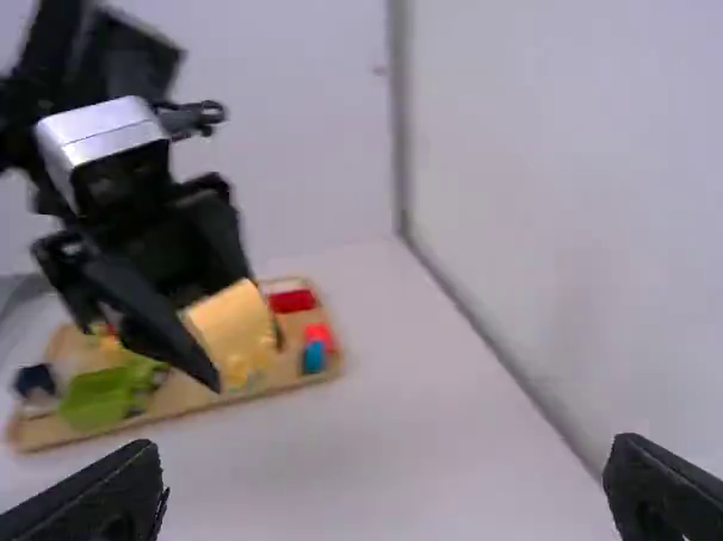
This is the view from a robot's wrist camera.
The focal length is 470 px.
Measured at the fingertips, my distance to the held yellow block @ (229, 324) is 14 cm.
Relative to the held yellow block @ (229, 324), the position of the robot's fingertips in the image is lower.
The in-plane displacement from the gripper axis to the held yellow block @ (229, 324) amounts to 7 cm left and 4 cm down.
